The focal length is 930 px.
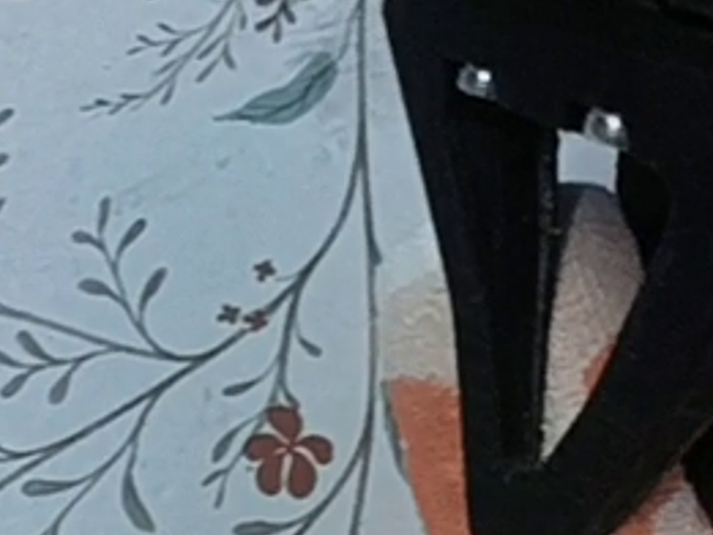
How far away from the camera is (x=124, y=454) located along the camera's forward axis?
0.15 m

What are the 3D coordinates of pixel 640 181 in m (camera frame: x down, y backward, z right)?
(-0.014, -0.137, 0.043)

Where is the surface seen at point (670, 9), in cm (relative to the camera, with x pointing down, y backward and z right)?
(-2.4, -8.0, 2.8)

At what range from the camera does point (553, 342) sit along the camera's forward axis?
11.9 centimetres

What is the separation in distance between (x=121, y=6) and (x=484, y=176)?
4.36 inches

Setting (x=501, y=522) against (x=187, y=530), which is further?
(x=187, y=530)

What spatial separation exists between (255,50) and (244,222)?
0.04 meters

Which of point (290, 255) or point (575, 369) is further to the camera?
point (290, 255)

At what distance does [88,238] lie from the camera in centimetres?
17.0

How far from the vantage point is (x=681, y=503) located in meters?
0.11

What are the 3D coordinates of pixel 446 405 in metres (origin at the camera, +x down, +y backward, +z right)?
(0.021, -0.139, 0.014)

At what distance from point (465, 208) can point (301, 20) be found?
93mm

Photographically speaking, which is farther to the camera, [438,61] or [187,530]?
[187,530]

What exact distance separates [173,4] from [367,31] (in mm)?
42

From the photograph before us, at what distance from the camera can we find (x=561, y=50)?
91 millimetres

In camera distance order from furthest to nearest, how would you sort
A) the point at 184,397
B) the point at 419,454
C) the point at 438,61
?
the point at 184,397 → the point at 419,454 → the point at 438,61

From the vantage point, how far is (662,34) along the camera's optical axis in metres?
0.08

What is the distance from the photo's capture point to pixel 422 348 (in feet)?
0.49

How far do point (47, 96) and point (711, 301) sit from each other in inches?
5.61

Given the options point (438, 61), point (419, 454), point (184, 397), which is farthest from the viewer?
point (184, 397)

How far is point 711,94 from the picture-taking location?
3.02 inches

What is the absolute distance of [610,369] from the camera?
0.10 meters
